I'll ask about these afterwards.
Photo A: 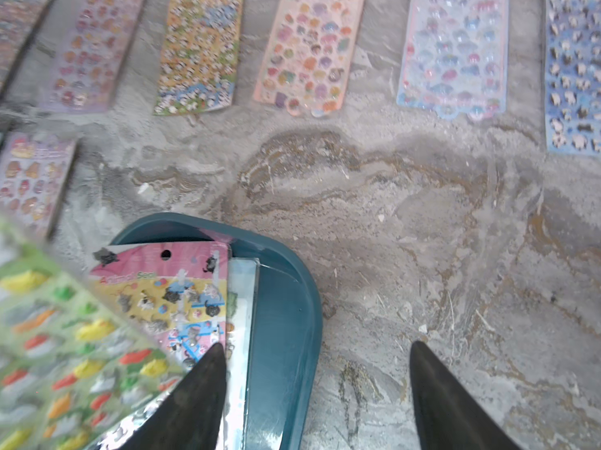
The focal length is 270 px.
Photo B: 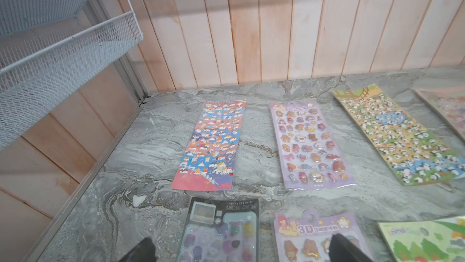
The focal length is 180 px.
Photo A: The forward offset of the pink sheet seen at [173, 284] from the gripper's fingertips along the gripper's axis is 10.4 cm.
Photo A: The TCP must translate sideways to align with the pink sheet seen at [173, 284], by 11.7 cm left.
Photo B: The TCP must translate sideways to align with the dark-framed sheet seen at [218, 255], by 2.7 cm left.
